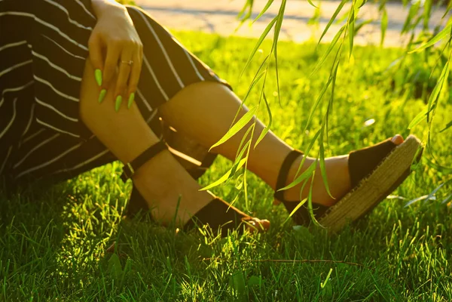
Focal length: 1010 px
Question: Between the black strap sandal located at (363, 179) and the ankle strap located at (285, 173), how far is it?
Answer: 0.4 feet.

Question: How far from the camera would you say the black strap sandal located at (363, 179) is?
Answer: 5.3 feet.

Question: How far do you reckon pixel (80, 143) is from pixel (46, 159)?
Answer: 0.2 feet.

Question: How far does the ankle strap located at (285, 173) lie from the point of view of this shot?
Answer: 5.4 feet.

